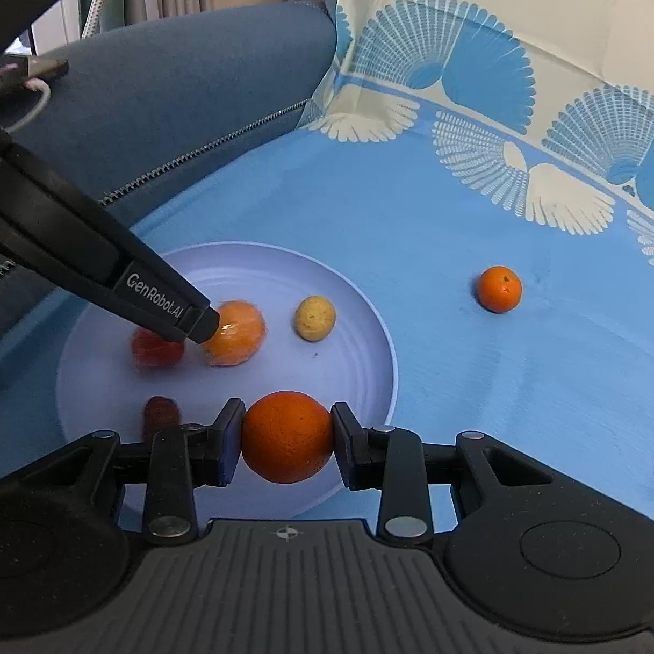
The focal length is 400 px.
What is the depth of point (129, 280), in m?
0.100
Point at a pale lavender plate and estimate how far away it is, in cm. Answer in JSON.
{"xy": [102, 390], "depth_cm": 22.8}
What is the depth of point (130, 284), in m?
0.101
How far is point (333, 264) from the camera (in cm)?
32.8
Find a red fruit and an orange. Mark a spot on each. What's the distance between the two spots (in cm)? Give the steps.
Red fruit: at (152, 352), depth ~ 23.2 cm
Orange: at (287, 431), depth ~ 12.1 cm
Offset across the image ~ 8.3 cm
Depth offset = 23.2 - 12.1 = 11.1 cm
Distance = sqrt(offset across the image**2 + depth offset**2) = sqrt(8.3**2 + 11.1**2) = 13.9 cm
